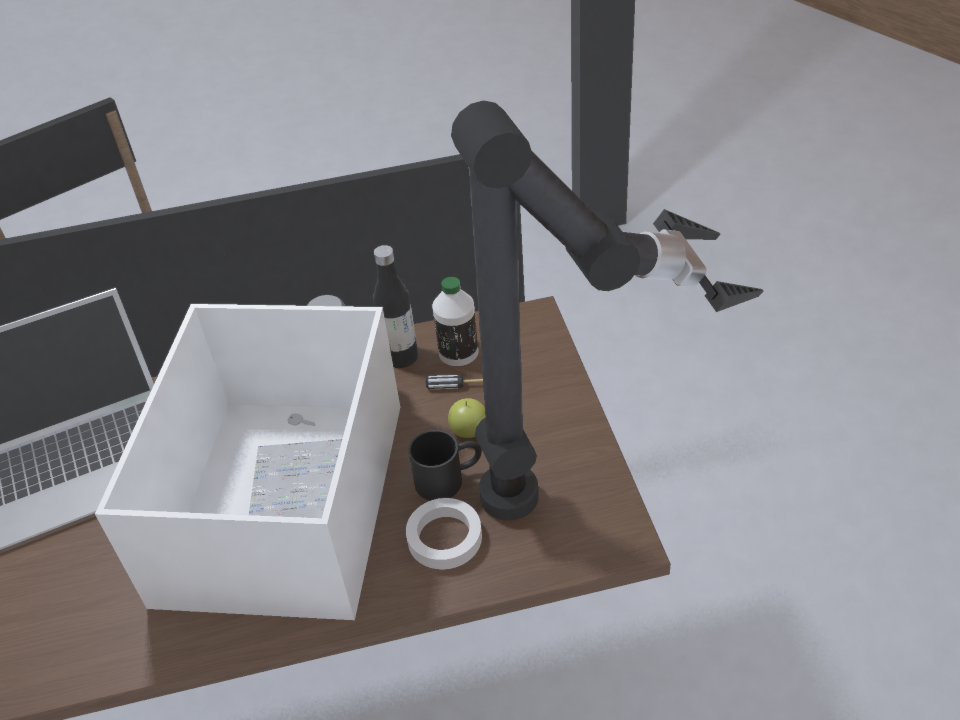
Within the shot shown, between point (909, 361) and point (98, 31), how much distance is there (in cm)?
392.2

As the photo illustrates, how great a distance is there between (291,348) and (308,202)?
0.44 metres

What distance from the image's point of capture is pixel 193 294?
2.01 m

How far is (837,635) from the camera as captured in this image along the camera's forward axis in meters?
2.33

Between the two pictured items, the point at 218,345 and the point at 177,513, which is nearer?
the point at 177,513

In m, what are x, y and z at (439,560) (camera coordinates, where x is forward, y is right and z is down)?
(1.430, -0.057, 0.282)

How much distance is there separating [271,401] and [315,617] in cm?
42.3

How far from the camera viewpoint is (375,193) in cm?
194.8

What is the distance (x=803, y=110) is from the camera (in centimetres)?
391.6

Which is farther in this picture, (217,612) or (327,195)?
(327,195)

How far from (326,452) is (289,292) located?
567 millimetres

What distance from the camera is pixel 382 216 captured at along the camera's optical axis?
198.7 centimetres

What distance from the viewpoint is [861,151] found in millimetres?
3694

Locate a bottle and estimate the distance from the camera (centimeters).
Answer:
[395,309], 165.1 centimeters

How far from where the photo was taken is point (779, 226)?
3414 mm

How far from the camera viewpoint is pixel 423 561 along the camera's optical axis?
1.45 meters

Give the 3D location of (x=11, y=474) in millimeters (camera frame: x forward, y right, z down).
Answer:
(1614, -745, 182)

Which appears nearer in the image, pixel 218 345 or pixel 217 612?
pixel 217 612

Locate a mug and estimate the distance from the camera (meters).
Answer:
[435, 454], 1.564 meters
